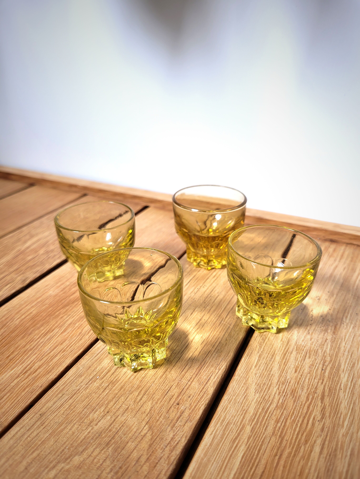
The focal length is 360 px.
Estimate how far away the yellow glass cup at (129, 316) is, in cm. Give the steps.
Edge pixels: (131, 247), (132, 371)
Real size ≈ 6.9 cm
Size in the image = √((132 - 131)² + (371 - 247)²) = 124 px
Distance from the camera = focal length · real size / size in the image = 360 · 6.9 / 124 = 20.0 cm
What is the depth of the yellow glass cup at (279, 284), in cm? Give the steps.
Edge pixels: (272, 225), (272, 332)
Real size ≈ 6.7 cm
Size in the image = 332 - 225 = 107 px
Distance from the camera = focal length · real size / size in the image = 360 · 6.7 / 107 = 22.5 cm
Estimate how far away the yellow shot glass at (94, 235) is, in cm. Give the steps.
Edge pixels: (60, 245), (134, 212)
Real size ≈ 6.0 cm
Size in the image = √((134 - 60)² + (245 - 212)²) = 81 px
Distance from the camera = focal length · real size / size in the image = 360 · 6.0 / 81 = 26.7 cm
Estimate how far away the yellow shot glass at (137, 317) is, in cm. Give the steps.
Edge pixels: (133, 247), (134, 371)
Real size ≈ 7.0 cm
Size in the image = √((134 - 133)² + (371 - 247)²) = 124 px
Distance from the camera = focal length · real size / size in the image = 360 · 7.0 / 124 = 20.3 cm
